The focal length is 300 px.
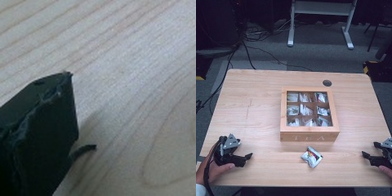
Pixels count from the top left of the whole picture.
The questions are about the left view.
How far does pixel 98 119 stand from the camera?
10.6cm

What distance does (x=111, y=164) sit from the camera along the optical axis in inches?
3.87

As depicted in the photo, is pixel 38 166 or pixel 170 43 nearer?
pixel 38 166

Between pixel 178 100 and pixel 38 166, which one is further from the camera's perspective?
pixel 178 100

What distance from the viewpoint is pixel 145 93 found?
4.18 inches

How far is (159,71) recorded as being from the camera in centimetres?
10.9

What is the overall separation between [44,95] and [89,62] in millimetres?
39

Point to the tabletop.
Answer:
(191, 24)

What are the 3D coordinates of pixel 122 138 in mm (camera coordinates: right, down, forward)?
(8, 14, 101)

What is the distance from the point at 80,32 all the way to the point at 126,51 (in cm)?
2.1

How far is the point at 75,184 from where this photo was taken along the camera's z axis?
98mm

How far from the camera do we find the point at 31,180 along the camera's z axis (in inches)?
2.85

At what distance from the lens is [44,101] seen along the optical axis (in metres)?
0.08

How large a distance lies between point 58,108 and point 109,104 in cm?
2.6

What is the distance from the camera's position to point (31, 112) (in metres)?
0.07

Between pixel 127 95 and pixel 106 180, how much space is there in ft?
0.10

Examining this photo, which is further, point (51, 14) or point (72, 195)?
point (51, 14)

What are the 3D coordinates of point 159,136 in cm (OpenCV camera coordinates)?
(2.0, 1.3, 9.9)
